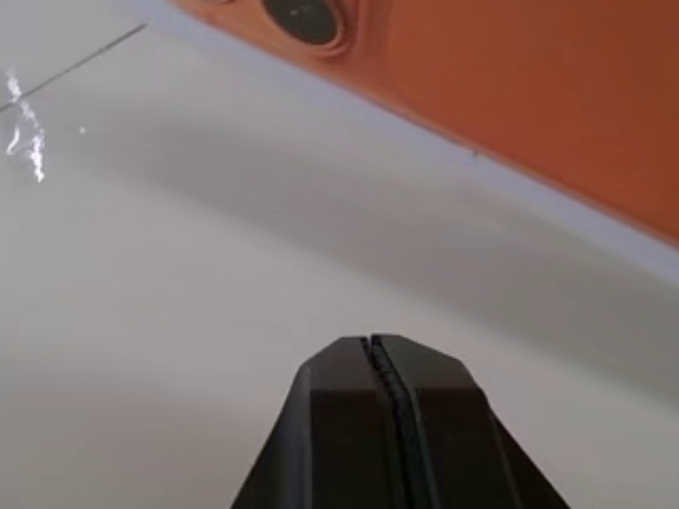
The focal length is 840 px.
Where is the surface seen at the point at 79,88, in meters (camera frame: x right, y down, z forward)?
(-0.087, -0.056, 0.278)

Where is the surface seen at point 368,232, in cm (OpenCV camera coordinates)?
(0.7, -0.6, 21.5)

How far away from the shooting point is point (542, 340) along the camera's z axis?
0.185 metres

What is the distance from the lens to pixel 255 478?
0.073m

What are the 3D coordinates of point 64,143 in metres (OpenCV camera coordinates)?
(-0.085, -0.034, 0.255)

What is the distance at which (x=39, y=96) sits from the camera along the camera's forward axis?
0.902 feet

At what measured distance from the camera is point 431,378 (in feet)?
0.257

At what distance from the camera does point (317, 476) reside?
65 millimetres

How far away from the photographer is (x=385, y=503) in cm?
6.4

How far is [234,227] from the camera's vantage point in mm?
220

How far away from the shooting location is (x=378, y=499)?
64mm

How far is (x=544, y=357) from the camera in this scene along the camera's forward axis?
0.599ft
